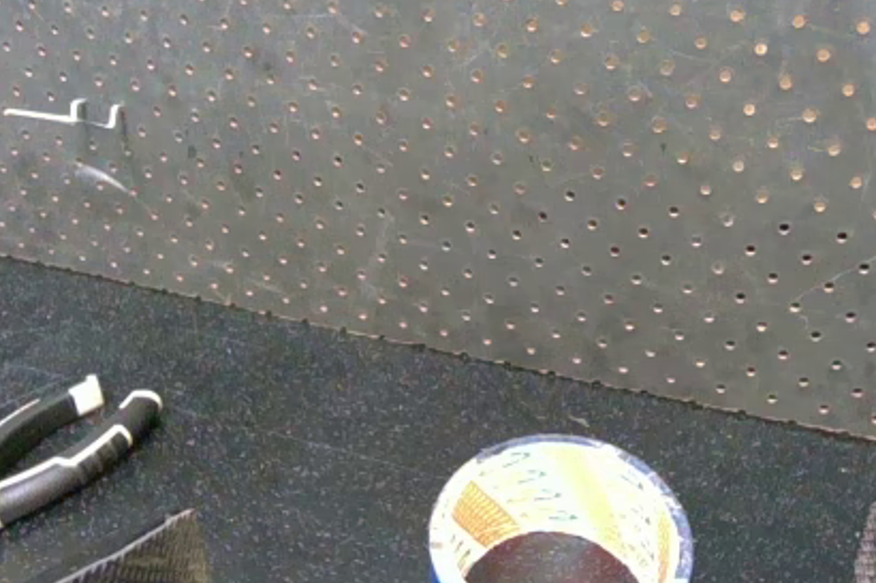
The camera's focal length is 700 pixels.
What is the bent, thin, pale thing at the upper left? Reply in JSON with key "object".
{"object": "pegboard hook"}
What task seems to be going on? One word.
Tidying
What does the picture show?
A speckled dark work surface holds a tool with black and white handles and a round, hollow, roll-like object, in front of a gray pegboard with a metal hook.
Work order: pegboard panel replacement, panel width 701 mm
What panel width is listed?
The listed panel width is 701 mm.
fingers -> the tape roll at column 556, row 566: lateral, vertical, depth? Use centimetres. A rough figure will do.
right by 1 / down by 15 / forward by 12
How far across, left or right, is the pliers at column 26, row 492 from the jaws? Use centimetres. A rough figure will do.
left by 21
